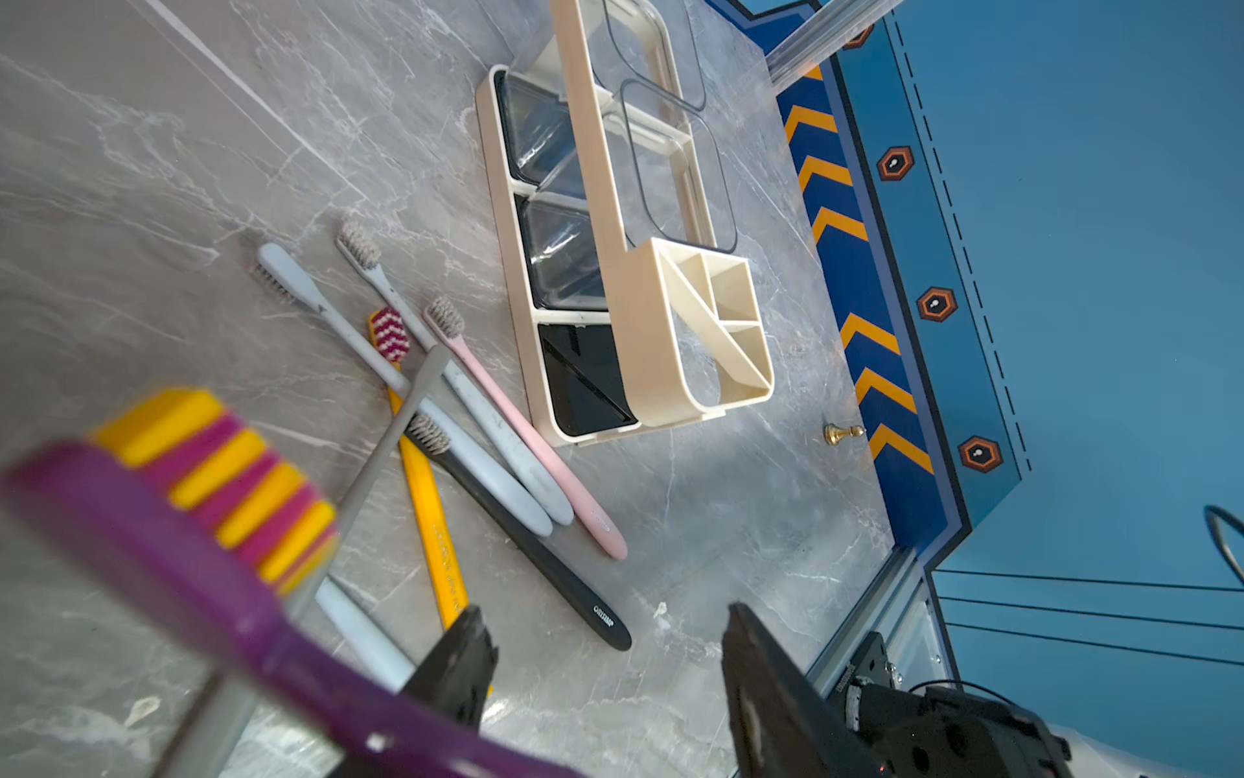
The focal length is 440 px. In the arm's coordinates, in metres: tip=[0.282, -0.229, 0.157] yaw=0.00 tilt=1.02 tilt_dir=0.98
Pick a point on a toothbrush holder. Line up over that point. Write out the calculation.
Toothbrush holder: pixel (645, 322)
Going straight down, the gripper lands at: (394, 581)
Offset right in the image ≈ 0.056 m
Offset up in the image ≈ 0.099 m
Image right, in the arm's axes = (cos(yaw), sin(yaw)) = (cos(0.00), sin(0.00)) = (1.000, 0.000)
Image up, in the arm's axes = (-sin(yaw), cos(yaw)) = (0.000, 1.000)
Move = offset right × image right + offset up × image up = 0.056 × (1.000, 0.000) + 0.099 × (0.000, 1.000) = (0.056, 0.099) m
Goal = tip + move = (0.282, -0.229) + (0.056, 0.099) = (0.338, -0.130) m
Distance to move = √(0.056² + 0.099²) = 0.114 m
Lined up already (within 0.02 m)? 0.114 ≥ 0.02, so no
